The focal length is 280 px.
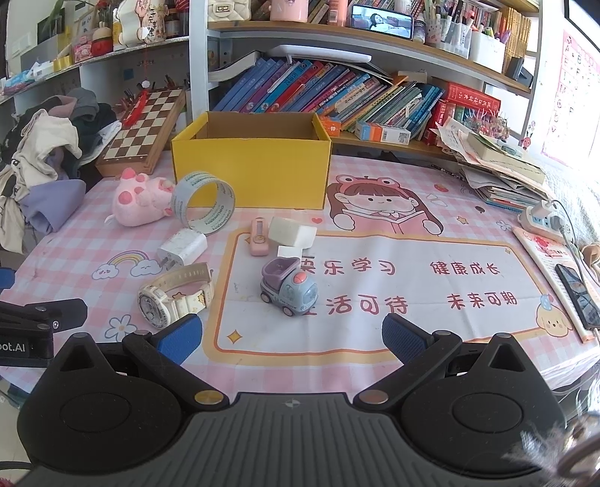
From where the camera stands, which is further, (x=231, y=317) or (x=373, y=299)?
(x=373, y=299)

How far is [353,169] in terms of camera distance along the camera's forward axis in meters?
0.603

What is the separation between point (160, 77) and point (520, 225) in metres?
1.171

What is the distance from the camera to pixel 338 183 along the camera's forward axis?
541mm

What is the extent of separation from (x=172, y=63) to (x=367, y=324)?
986 millimetres

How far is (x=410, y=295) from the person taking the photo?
319 mm

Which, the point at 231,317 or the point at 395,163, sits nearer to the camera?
the point at 231,317

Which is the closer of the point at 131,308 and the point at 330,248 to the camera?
the point at 131,308

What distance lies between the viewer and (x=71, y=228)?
38.5 cm

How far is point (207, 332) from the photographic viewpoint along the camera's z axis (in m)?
0.266

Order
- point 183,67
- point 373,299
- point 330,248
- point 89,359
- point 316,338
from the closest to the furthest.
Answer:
point 89,359 < point 316,338 < point 373,299 < point 330,248 < point 183,67

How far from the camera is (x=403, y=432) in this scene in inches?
1.75

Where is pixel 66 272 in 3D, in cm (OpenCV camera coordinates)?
(-32.1, 3.3, 30.6)

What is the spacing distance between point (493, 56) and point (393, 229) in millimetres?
605

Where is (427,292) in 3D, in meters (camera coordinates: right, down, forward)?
(0.173, 0.054, 0.323)

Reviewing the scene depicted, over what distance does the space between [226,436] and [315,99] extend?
75.9 cm

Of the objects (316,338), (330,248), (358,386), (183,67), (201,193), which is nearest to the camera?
(358,386)

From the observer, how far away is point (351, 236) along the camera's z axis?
1.328 ft

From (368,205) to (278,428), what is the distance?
0.468m

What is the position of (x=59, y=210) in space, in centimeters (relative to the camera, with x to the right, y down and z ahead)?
(-41.6, -7.1, 37.2)

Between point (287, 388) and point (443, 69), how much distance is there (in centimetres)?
102.8

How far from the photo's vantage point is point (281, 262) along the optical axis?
0.993ft

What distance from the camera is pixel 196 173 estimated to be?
35.9 centimetres
